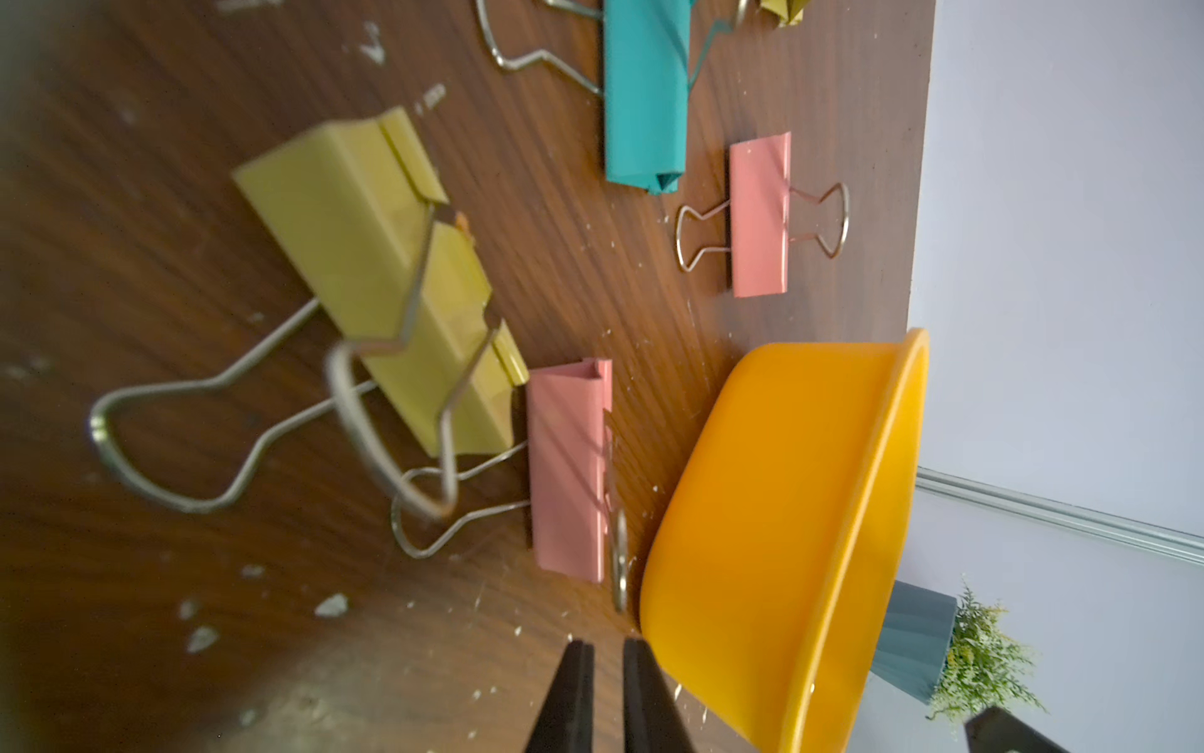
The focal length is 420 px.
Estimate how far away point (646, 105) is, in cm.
10.3
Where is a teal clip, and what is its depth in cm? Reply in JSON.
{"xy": [646, 27], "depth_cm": 9.9}
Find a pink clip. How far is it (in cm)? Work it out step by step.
Pixel: (566, 390)
Opposite edges: (530, 470), (606, 470)
Apparent size = 606 - 530 = 76 px
Physical size: about 2.0 cm
Distance = focal length * physical size / apparent size = 420 * 2.0 / 76 = 11.1 cm
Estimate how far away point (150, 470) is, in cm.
6.0
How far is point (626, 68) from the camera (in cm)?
10.2
